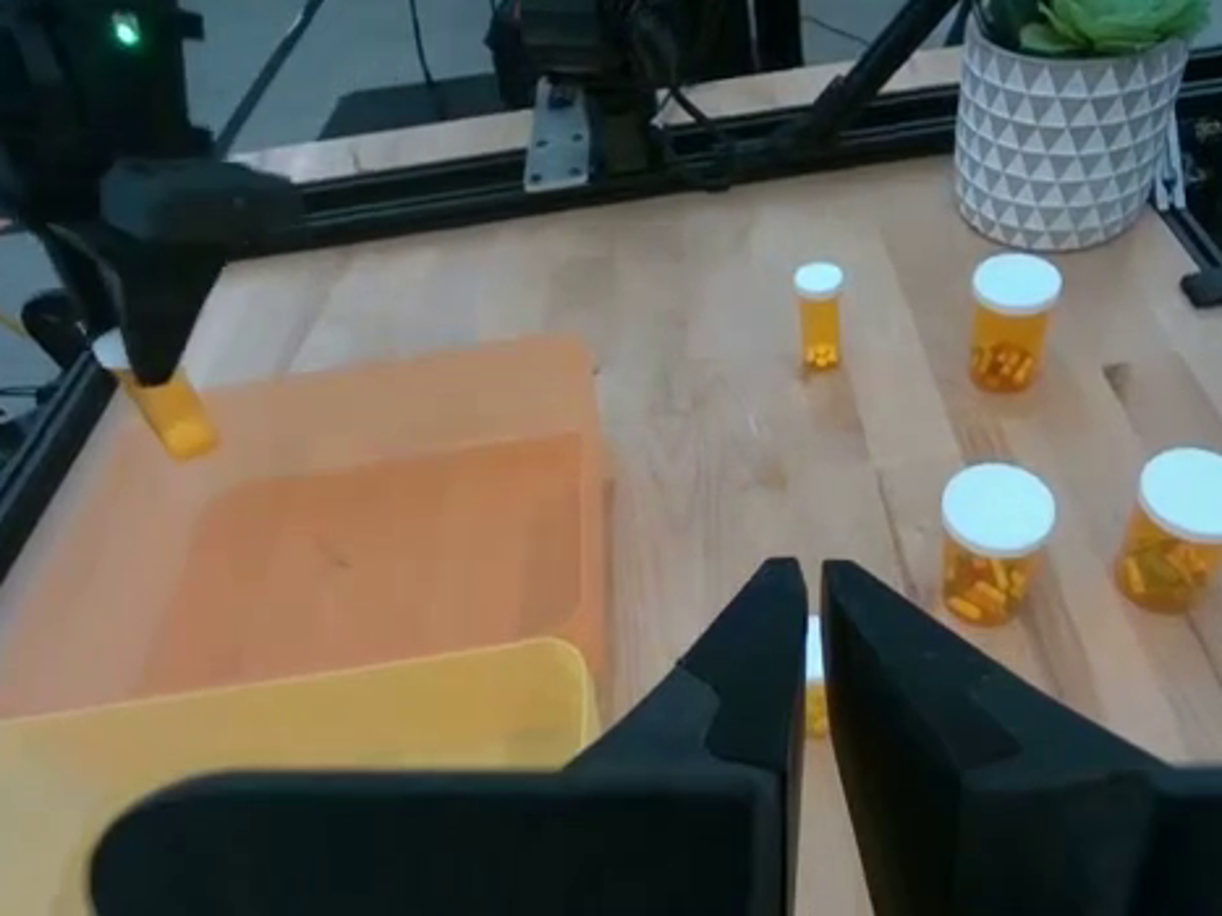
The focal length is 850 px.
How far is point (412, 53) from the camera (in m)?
3.041
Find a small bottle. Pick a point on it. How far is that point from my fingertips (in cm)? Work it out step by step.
Where the fingertips would meet: at (815, 600), depth ≈ 11.0 cm
Small bottle: at (1000, 501), depth ≈ 34.6 cm
Ahead = object depth - fingertip depth = 34.6 - 11.0 = 23.6 cm
Right of the fingertips ≈ 9.8 cm
Down from the fingertips ≈ 0.1 cm
Straight-line distance = √(ahead² + right² + down²) = √(23.6² + 9.8² + 0.1²) = 25.6 cm
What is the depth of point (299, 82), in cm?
299.1
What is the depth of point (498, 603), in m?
0.418
